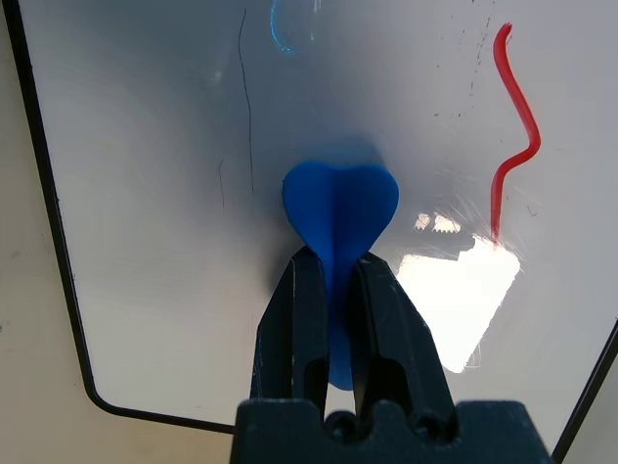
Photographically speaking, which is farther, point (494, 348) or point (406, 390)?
point (494, 348)

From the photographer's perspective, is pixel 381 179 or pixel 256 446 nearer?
pixel 256 446

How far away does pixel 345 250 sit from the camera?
0.112 m

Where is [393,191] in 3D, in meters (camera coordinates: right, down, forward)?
(0.024, -0.012, 0.112)

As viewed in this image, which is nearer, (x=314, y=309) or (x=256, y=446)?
(x=256, y=446)

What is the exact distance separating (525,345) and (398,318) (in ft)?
0.293

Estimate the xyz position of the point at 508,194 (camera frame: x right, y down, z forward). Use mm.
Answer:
(65, -12, 125)

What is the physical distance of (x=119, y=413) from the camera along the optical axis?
174mm

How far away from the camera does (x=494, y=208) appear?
0.128m

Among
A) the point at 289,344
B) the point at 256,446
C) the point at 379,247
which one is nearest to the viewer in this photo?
the point at 256,446

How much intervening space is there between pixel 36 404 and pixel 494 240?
0.197 metres

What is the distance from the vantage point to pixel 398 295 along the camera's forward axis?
0.096 meters

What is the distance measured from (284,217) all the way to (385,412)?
0.269ft

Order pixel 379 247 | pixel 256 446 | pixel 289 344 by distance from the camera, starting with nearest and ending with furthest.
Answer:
pixel 256 446 → pixel 289 344 → pixel 379 247

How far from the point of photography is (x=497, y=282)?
13.9 centimetres

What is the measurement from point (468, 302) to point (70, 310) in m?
0.155

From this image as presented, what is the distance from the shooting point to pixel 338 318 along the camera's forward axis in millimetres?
113

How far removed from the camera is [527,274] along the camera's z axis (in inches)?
5.39

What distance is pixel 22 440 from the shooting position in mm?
169

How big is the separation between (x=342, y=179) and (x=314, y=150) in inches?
0.75

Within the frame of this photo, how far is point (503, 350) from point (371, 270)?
8.3cm

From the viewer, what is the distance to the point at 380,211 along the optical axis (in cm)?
11.1

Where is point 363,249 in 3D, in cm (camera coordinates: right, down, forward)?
(1.6, 0.5, 11.1)
